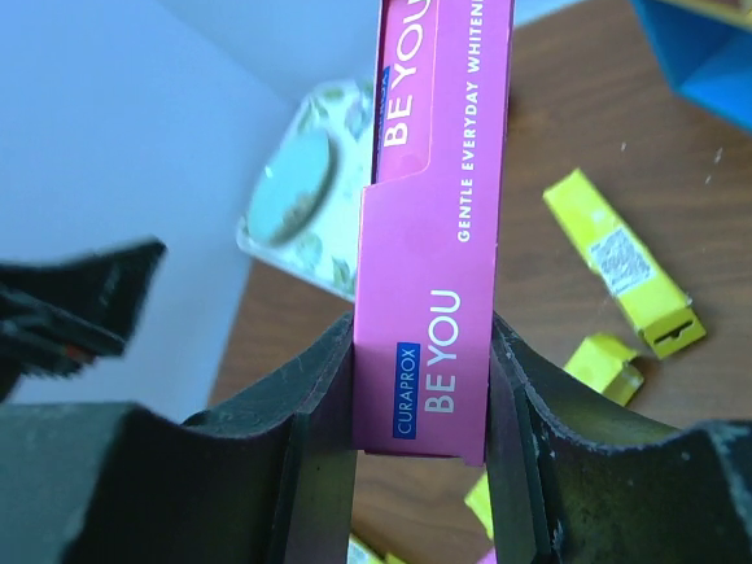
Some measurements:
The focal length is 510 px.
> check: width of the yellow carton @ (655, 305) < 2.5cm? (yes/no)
No
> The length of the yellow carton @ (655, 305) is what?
End to end, the yellow carton @ (655, 305) spans about 17.1cm.
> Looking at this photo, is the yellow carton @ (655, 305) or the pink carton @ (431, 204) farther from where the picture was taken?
Of the yellow carton @ (655, 305) and the pink carton @ (431, 204), the more distant from the viewpoint is the yellow carton.
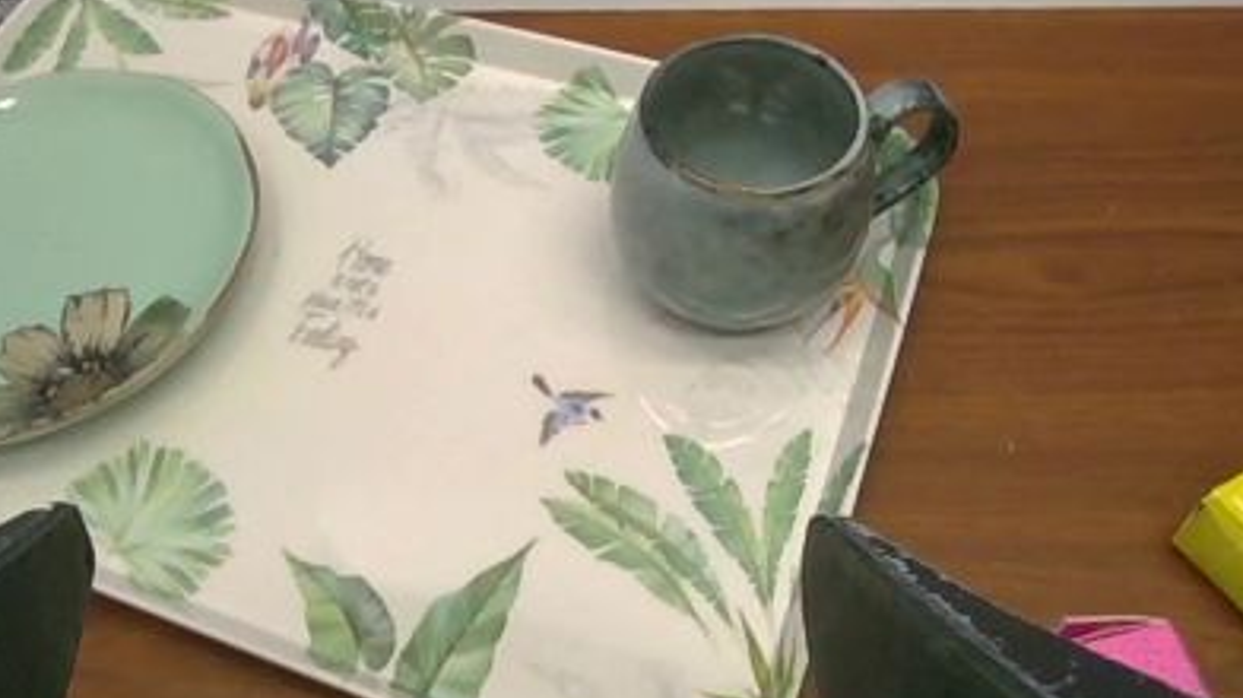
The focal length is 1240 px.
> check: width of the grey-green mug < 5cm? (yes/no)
No
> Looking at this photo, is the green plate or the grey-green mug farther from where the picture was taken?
Of the green plate and the grey-green mug, the more distant from the viewpoint is the green plate.
